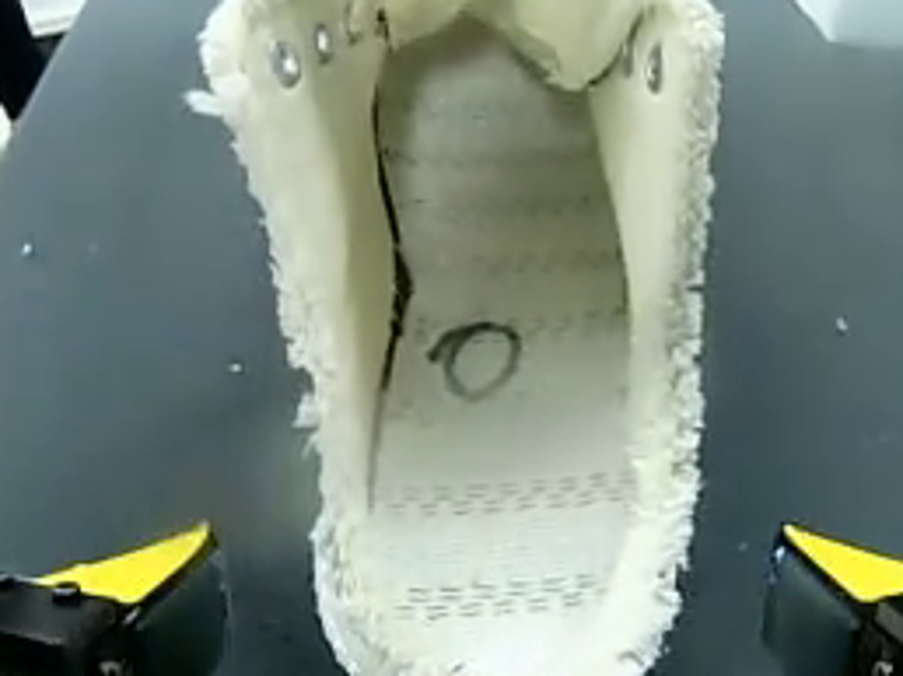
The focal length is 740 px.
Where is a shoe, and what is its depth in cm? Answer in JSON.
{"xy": [484, 404], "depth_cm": 18.2}
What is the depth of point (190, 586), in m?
0.09
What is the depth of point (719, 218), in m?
0.24
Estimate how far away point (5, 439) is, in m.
0.17
